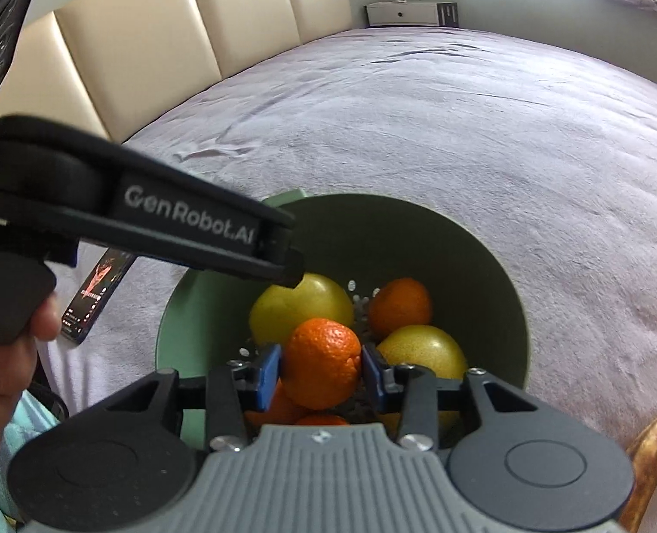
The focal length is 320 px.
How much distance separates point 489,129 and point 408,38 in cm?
90.8

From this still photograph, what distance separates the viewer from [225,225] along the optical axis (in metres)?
0.073

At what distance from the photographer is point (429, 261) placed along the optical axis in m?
0.205

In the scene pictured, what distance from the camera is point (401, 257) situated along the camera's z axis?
0.220 m

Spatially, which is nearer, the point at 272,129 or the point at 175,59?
the point at 272,129

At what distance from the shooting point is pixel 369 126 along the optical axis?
456 millimetres

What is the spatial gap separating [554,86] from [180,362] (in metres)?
0.836

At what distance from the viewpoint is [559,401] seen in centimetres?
15.9

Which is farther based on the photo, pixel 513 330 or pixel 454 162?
pixel 454 162

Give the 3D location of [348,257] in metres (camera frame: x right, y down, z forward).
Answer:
(0.015, -0.007, 0.242)

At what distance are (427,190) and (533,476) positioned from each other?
12.45 inches

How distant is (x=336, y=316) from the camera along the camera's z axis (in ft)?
0.626

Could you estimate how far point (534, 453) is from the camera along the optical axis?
0.047m

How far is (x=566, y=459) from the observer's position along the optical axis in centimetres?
4.2

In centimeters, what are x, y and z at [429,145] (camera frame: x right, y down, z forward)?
(13.3, -16.0, 39.0)

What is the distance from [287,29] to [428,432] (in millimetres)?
1507

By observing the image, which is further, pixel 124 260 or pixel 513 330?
pixel 124 260

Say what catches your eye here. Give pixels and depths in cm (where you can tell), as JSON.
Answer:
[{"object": "green colander bowl", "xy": [370, 226], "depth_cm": 22.3}, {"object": "padded headboard", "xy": [155, 50], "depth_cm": 74.2}, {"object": "lit phone", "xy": [99, 295], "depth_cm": 31.7}, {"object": "browned banana", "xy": [648, 467]}]
